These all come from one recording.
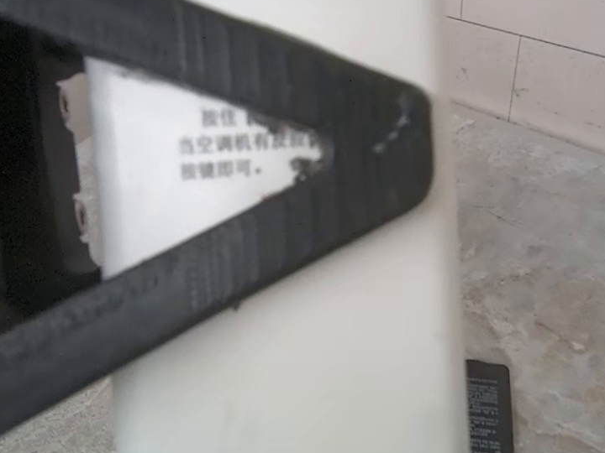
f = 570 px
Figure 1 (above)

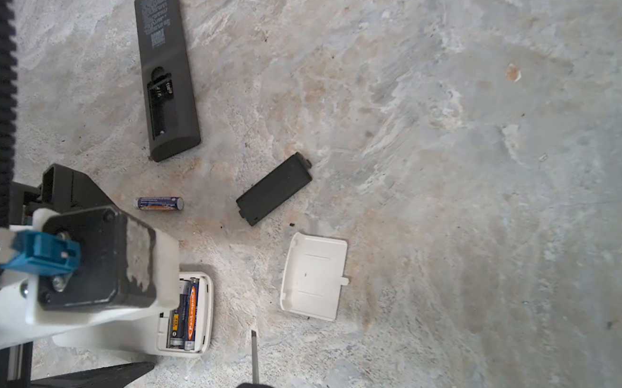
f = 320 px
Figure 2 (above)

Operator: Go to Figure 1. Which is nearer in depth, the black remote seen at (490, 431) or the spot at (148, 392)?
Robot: the spot at (148, 392)
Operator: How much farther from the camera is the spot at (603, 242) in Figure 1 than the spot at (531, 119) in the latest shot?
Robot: 8.1 in
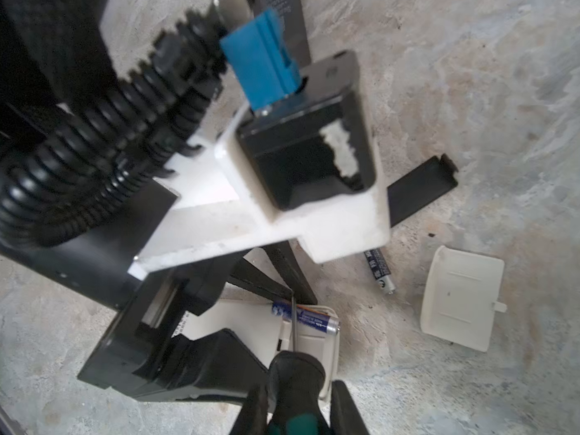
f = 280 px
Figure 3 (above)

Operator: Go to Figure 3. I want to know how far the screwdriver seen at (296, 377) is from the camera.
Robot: around 3.3 in
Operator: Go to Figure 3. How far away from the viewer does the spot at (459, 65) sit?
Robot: around 7.8 in
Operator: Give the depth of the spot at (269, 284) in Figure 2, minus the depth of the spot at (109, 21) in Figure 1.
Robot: 5.5 in
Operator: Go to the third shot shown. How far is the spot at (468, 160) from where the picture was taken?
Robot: around 7.0 in
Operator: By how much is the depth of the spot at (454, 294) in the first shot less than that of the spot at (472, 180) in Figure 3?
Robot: 3.6 in
